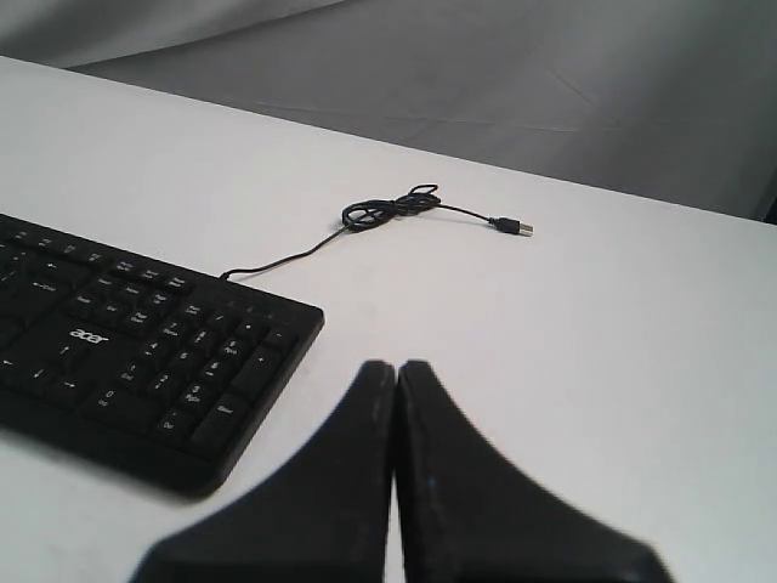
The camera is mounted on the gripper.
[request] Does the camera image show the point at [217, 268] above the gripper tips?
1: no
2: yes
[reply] 2: yes
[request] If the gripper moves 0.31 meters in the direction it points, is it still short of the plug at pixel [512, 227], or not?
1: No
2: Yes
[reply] 2: Yes
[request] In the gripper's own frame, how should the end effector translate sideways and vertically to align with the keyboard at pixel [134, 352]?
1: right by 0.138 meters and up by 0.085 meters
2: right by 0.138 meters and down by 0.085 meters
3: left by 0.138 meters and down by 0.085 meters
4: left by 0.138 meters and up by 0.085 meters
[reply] 3: left by 0.138 meters and down by 0.085 meters
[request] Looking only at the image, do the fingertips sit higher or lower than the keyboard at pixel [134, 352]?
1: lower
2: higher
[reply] 1: lower
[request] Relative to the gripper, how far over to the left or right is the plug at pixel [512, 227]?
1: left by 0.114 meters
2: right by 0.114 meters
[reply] 2: right by 0.114 meters
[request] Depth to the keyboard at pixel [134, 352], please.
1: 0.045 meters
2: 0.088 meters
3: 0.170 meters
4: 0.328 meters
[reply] 4: 0.328 meters
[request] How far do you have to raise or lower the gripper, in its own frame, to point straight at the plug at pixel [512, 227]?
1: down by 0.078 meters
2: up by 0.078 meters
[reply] 1: down by 0.078 meters
